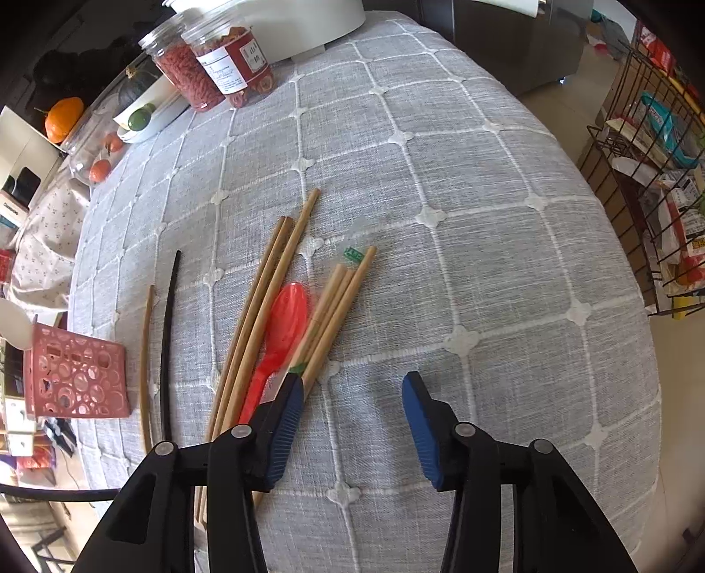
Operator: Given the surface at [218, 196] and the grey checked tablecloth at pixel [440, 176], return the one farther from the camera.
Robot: the surface at [218, 196]
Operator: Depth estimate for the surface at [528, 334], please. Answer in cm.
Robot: 11.6 centimetres
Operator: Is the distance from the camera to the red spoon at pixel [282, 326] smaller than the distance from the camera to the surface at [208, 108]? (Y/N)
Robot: Y
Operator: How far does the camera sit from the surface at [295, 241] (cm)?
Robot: 15.5 centimetres
